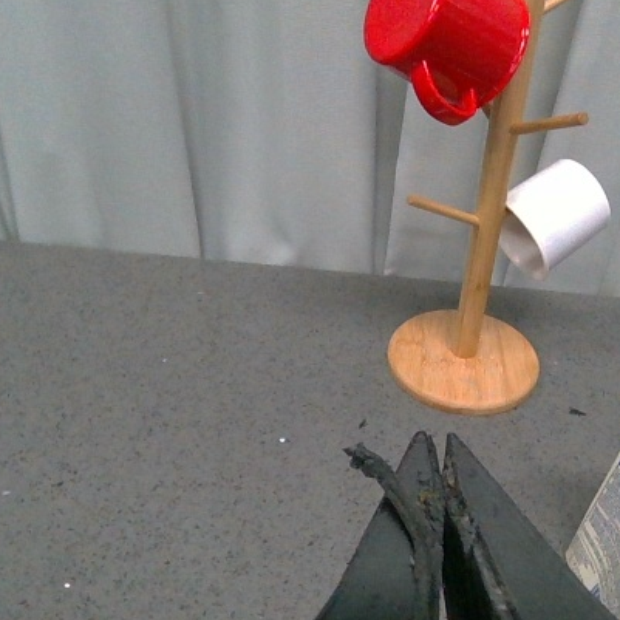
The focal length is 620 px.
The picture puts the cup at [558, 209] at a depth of forty-five centimetres.
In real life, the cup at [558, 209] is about nine centimetres long.
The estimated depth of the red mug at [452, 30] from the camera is thirty-three centimetres.
